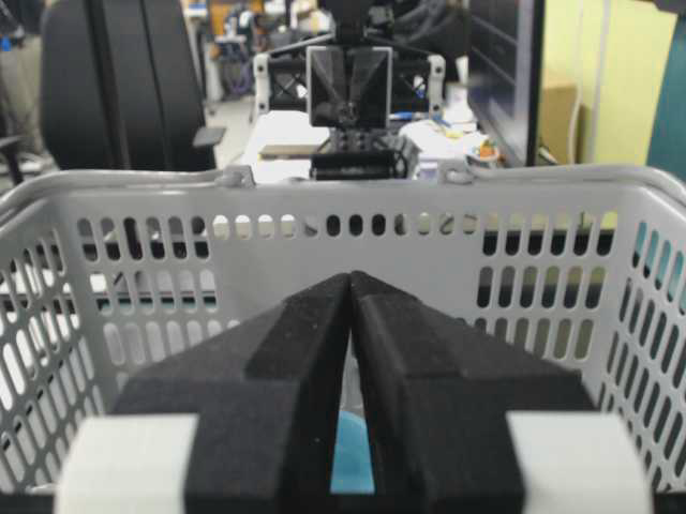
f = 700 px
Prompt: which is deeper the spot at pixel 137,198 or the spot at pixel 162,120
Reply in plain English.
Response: The spot at pixel 162,120 is the more distant one.

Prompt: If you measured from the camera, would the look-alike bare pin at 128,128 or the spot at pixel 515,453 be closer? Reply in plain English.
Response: This image doesn't seem to have a look-alike bare pin in it.

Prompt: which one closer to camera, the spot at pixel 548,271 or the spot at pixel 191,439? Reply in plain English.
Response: Pretty sure it's the spot at pixel 191,439.

